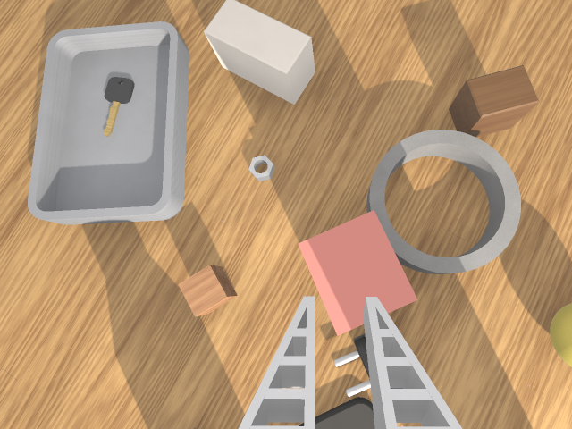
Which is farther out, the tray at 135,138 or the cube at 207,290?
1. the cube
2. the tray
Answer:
2.
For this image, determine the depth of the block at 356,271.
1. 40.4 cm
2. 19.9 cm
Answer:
2.
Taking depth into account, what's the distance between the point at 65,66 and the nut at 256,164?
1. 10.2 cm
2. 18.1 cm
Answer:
2.
